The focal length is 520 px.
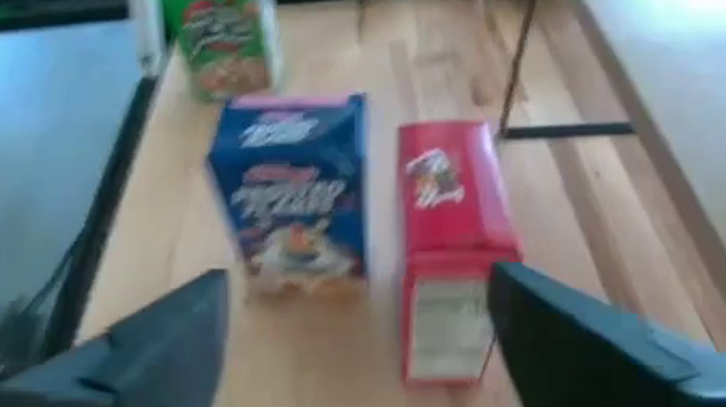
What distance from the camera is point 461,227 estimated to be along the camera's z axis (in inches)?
7.82

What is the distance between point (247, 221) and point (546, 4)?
15.81 inches

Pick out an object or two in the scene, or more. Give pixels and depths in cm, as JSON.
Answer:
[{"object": "red box", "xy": [451, 250], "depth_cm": 19.5}, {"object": "blue box", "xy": [290, 192], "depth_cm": 24.6}]

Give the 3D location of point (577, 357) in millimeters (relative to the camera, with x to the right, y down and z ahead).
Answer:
(31, 22, 79)

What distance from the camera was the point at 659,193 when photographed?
363 millimetres

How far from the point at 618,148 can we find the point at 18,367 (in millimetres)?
405

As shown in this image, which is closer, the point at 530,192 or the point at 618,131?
the point at 530,192

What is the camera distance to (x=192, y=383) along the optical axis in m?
0.08

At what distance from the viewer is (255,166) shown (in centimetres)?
23.4

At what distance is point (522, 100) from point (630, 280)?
16.9 centimetres

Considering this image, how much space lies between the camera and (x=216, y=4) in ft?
1.22

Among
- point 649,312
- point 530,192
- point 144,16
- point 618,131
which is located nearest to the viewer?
point 649,312

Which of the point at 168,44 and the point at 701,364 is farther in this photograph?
the point at 168,44

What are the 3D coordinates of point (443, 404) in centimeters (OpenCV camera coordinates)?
(4.1, 10.4, 27.8)

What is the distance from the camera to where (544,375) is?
88mm

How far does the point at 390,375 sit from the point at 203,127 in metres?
0.25

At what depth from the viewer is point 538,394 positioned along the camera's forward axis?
0.295ft

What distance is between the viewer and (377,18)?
0.52 m
